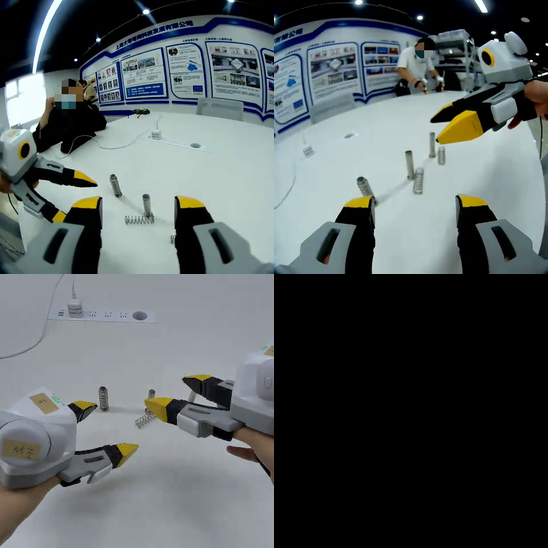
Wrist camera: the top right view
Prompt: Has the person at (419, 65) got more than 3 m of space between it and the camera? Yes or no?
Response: no

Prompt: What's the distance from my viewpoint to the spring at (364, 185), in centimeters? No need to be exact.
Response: ~14 cm

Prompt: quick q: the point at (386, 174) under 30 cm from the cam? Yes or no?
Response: yes

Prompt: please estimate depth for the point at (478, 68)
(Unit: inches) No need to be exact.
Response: ~101 in

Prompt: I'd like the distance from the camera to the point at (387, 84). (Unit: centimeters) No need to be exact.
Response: ~239 cm

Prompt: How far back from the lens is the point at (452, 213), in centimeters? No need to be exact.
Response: ~14 cm

